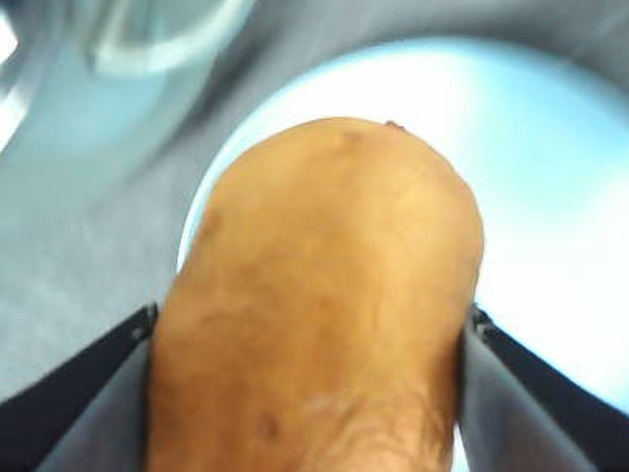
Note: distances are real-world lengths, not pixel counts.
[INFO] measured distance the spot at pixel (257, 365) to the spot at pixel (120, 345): 2 cm
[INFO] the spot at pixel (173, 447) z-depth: 11 cm
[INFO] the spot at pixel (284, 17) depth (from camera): 28 cm
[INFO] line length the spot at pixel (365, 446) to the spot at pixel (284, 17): 21 cm
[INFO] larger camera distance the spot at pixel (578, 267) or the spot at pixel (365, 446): the spot at pixel (578, 267)
